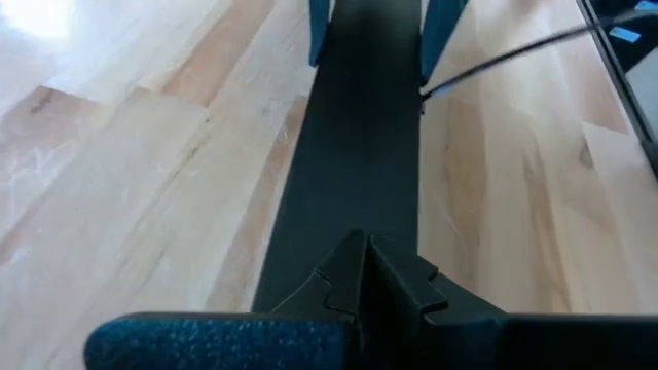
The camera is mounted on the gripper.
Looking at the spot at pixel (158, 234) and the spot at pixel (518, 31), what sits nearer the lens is the spot at pixel (158, 234).
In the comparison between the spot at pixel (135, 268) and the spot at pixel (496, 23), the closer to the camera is the spot at pixel (135, 268).
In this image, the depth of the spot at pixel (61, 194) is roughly 0.142 m.
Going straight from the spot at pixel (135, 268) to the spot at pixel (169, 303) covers 0.020 m.
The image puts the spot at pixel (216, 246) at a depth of 0.143 m.
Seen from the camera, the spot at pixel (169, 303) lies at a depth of 0.129 m.
